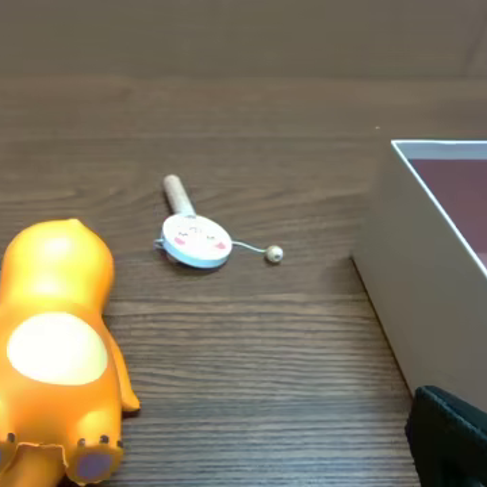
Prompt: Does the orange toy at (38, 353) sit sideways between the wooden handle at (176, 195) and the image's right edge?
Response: no

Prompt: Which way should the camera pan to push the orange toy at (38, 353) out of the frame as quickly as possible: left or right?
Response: right

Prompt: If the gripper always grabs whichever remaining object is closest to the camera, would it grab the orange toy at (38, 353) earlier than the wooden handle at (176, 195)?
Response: yes

